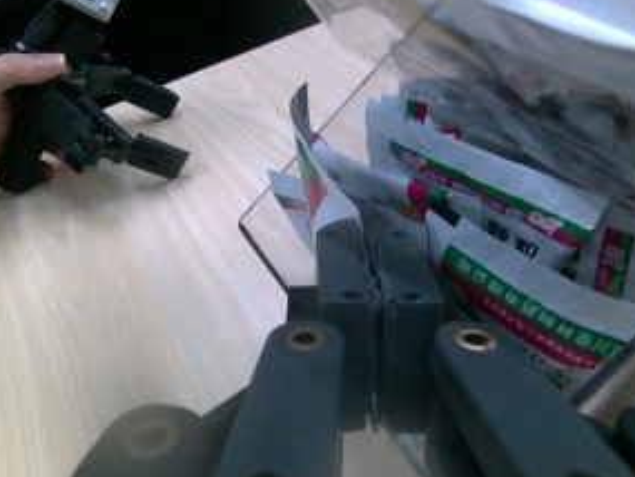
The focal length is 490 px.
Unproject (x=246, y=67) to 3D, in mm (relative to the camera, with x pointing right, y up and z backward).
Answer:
(-70, 168, -474)

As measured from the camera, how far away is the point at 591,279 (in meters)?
0.13

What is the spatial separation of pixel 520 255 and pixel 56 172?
0.38m

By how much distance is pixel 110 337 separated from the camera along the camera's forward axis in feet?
0.86

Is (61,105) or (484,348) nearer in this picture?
(484,348)

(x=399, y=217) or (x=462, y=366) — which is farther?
(x=399, y=217)

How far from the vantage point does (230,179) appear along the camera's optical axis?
348 millimetres

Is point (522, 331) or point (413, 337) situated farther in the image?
point (522, 331)

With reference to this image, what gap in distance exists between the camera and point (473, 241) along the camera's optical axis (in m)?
0.12

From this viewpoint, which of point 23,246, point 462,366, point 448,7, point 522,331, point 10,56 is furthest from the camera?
point 23,246

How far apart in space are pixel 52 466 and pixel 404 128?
210 millimetres

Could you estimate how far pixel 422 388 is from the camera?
0.08 m

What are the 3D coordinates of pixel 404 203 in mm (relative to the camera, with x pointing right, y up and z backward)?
(22, 9, -125)

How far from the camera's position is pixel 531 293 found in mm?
120

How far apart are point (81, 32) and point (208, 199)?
0.14m

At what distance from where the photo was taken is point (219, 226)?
1.026ft

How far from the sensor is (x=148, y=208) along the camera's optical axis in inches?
13.32

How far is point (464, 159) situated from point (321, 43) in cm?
40.0

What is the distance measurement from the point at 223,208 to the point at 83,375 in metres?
0.13

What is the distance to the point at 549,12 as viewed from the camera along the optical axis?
7.1 centimetres

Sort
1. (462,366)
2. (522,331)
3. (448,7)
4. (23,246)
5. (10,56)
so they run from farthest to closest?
1. (23,246)
2. (10,56)
3. (522,331)
4. (448,7)
5. (462,366)

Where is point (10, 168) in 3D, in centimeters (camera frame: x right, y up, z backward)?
(-22.8, 5.2, -35.6)

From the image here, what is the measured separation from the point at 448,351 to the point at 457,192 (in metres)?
0.07
